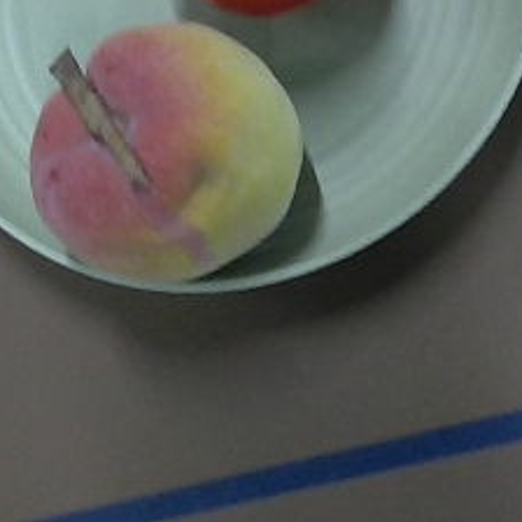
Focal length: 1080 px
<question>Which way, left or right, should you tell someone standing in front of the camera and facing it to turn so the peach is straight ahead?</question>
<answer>right</answer>
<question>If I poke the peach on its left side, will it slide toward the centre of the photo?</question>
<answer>yes</answer>
